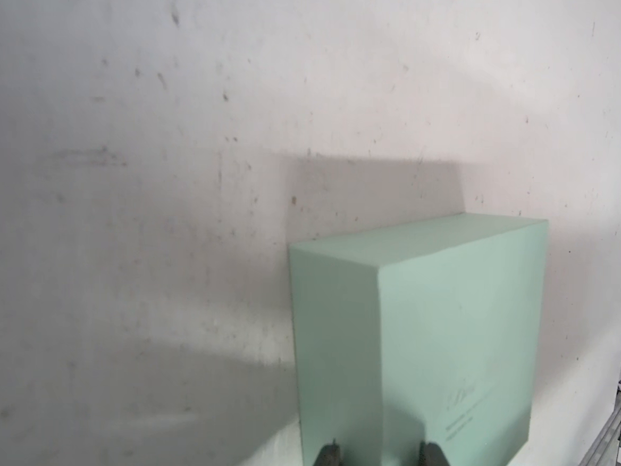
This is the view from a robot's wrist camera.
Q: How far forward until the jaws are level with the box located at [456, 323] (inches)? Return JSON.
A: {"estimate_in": 0.8}
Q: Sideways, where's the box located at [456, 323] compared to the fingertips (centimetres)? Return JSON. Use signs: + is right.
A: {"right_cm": 3.0}
